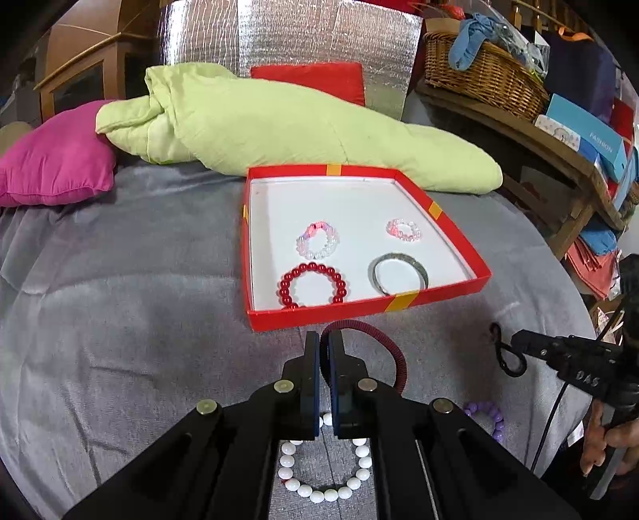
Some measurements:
The point at x=194, y=148 further away than the point at x=359, y=83? Reply YES or NO.

NO.

Camera distance of the point at x=516, y=220?

43.0cm.

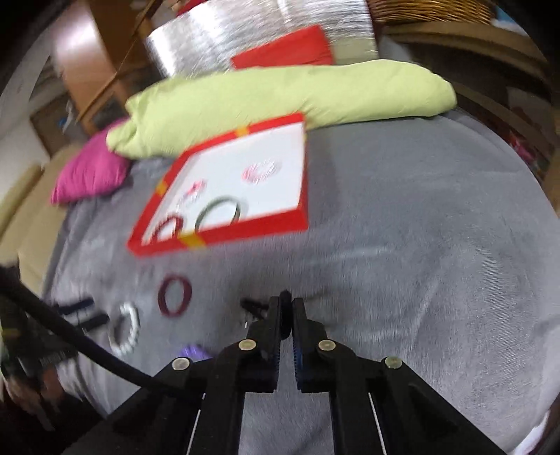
The point at x=385, y=74 further away than the point at x=362, y=345? Reply YES or NO.

YES.

Camera distance of the point at x=253, y=210?

23.2cm.

